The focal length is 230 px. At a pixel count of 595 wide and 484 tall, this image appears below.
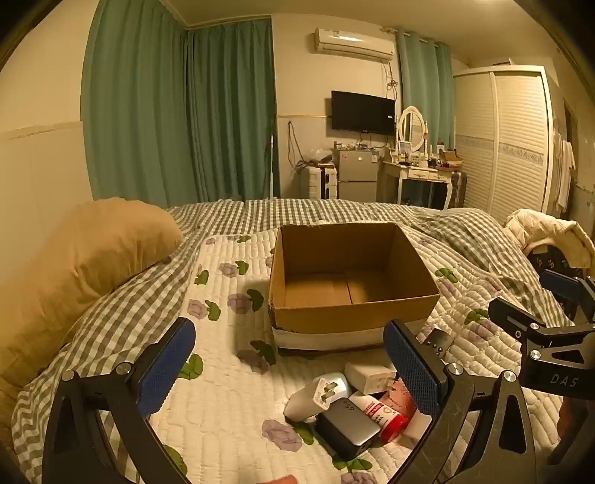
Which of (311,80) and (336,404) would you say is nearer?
(336,404)

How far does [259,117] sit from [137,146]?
1386 mm

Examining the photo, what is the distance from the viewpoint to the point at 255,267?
0.467 m

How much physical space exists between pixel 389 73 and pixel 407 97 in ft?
1.152

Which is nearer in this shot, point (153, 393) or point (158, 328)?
point (153, 393)

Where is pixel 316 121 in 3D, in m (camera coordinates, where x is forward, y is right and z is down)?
(2.074, 0.288, -1.371)

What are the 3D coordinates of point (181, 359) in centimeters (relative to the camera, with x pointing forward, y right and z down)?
(8.6, -4.7, 4.6)

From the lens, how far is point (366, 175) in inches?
79.69

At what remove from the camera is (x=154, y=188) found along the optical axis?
4.516ft

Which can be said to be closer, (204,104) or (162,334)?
(162,334)

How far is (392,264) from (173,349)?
1.339 feet

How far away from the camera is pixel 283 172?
231.7 cm

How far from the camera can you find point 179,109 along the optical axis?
170.4 centimetres

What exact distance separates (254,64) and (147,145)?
1504 mm

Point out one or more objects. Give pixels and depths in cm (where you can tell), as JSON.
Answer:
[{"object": "white adapter", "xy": [368, 375], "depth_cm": 23.4}, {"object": "black remote", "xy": [439, 342], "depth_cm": 27.1}, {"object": "red-capped white bottle", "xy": [382, 414], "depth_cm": 19.1}, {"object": "tan pillow", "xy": [86, 261]}, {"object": "grey power bank", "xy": [348, 426], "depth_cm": 17.8}]

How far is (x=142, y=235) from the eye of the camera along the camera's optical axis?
0.938ft

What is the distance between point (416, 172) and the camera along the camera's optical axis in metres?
1.917

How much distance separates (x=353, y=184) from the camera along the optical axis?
6.704 feet
